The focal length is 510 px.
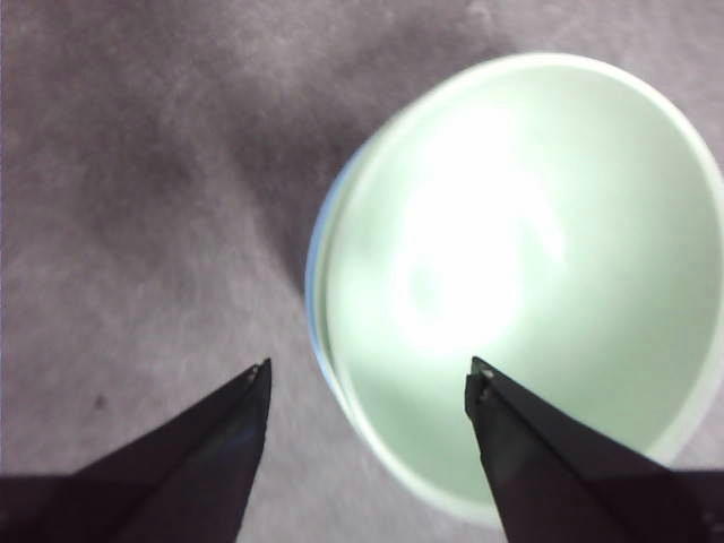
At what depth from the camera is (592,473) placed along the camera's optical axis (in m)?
0.078

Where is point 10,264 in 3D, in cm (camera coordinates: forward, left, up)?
(19.9, 13.8, 0.3)

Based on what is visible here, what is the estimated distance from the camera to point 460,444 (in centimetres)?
19.3

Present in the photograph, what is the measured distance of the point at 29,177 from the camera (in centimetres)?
19.9

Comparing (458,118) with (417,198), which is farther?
(417,198)

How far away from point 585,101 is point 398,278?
10.0 cm

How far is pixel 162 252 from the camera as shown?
21.1 centimetres

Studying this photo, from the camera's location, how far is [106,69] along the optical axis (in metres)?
0.204

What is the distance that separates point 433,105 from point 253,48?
9.0cm

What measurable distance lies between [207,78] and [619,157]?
169mm

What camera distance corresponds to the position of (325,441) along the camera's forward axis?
0.231 m

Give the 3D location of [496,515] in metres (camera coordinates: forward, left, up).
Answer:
(0.169, -0.041, -0.079)

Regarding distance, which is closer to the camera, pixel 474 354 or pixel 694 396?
pixel 694 396

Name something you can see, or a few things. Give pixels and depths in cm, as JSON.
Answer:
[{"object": "top green bowl", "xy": [532, 260], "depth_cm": 23.6}]

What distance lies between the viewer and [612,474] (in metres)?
0.077

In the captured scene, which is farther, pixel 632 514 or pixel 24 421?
pixel 24 421

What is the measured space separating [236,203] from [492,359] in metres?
0.132

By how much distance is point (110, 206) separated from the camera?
0.206m
